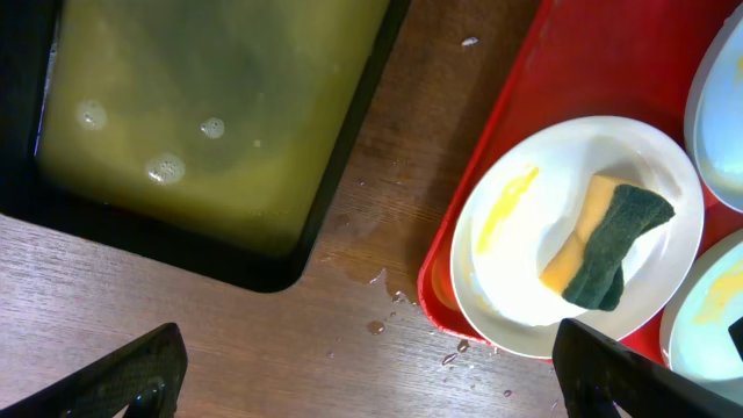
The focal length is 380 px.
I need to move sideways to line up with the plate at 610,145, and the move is 6.6 inches right.
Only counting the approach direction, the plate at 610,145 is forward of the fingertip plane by 7.4 inches.
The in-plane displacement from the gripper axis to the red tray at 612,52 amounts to 6.3 inches right and 2.2 inches up.
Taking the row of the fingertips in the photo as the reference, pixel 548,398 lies below it.
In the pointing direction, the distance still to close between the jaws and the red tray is 7.8 inches.
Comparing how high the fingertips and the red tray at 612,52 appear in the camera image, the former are lower.
